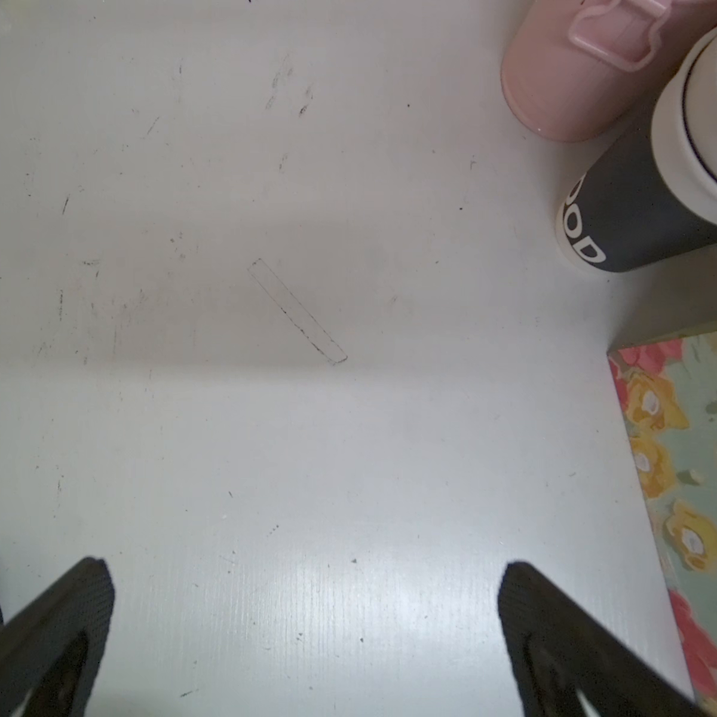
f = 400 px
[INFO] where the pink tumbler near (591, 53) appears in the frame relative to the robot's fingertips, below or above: Above.
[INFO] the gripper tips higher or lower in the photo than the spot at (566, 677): Higher.
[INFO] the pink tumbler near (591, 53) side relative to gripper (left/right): Right.
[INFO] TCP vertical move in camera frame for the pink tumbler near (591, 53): Up.
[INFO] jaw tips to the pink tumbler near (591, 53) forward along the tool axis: 8.2 inches.
